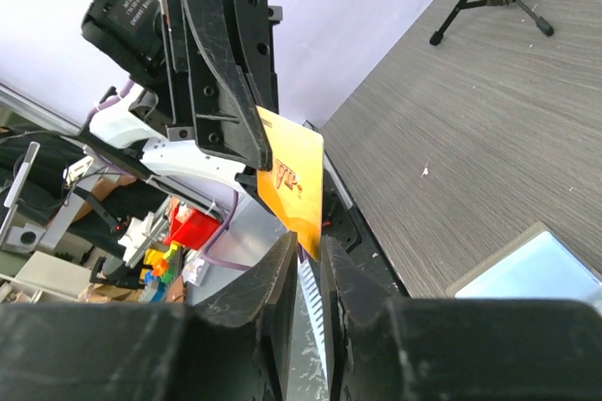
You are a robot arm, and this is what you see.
The sideways direction that takes the gripper toward the black tripod located at [543, 22] is right.
the orange credit card located at [289, 185] is the destination; in depth from the camera, the black tripod located at [543, 22] goes closer
The black tripod located at [543, 22] is the target; the vertical direction the orange credit card located at [289, 185] needs to travel in the image is up.
Relative to the orange credit card located at [289, 185], the black tripod located at [543, 22] is on the right in the image.
